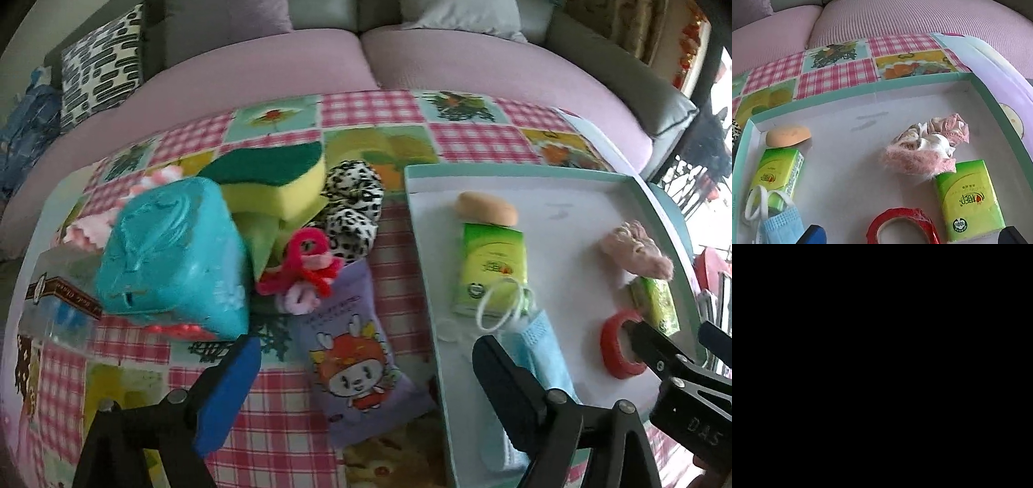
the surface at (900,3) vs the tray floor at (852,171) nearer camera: tray floor at (852,171)
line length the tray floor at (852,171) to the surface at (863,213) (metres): 0.045
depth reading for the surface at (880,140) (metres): 0.219
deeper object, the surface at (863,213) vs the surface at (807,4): surface at (807,4)
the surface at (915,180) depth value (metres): 0.184
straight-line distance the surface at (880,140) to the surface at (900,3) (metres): 0.525
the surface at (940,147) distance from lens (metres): 0.143
